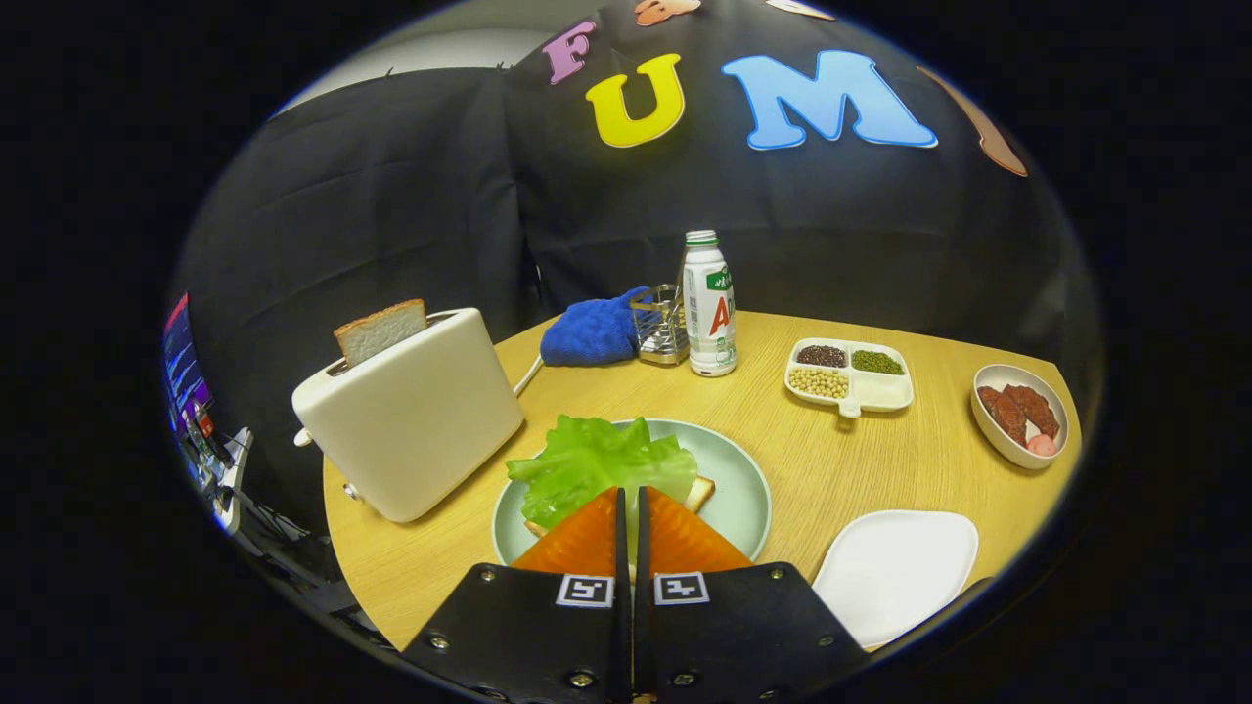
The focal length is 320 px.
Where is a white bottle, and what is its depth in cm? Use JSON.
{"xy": [706, 275], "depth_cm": 35.0}
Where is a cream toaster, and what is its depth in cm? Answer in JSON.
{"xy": [411, 414], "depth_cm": 21.9}
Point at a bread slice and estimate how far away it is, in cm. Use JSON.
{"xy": [372, 333], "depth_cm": 21.3}
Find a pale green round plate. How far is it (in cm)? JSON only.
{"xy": [737, 511], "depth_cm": 20.1}
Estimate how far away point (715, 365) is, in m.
0.399
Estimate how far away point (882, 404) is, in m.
0.265
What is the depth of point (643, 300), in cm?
46.2
